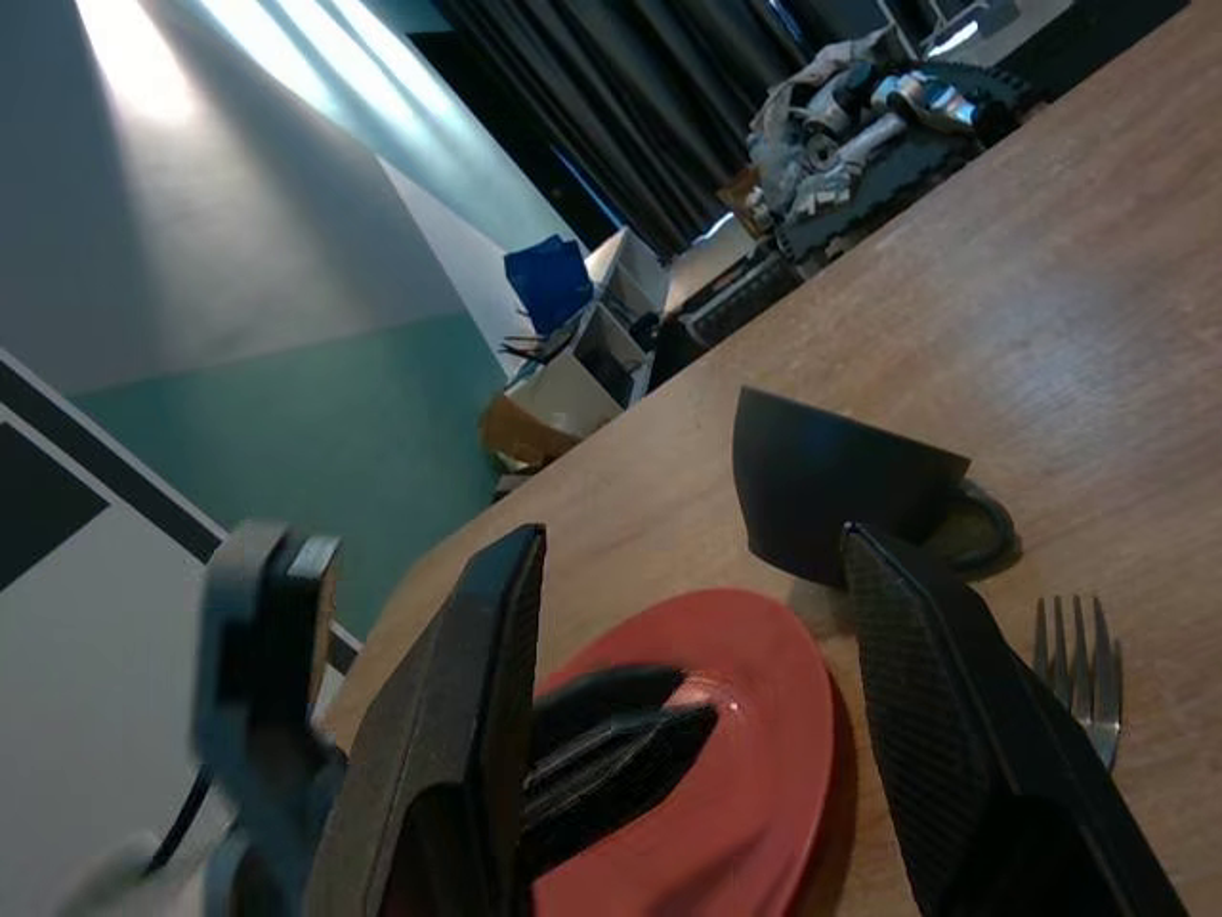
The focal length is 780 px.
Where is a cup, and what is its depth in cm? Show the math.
Position in the image: (833, 490)
Edges: (733, 469), (1008, 554)
Size in pixels = √((1008 − 733)² + (554 − 469)²) = 288 px
Physical size ≈ 10.2 cm
Depth = focal length × physical size / size in pixels = 780 × 10.2 / 288 = 27.6 cm
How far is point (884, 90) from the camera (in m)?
1.533
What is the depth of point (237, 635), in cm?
18.3
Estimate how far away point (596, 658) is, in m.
0.376
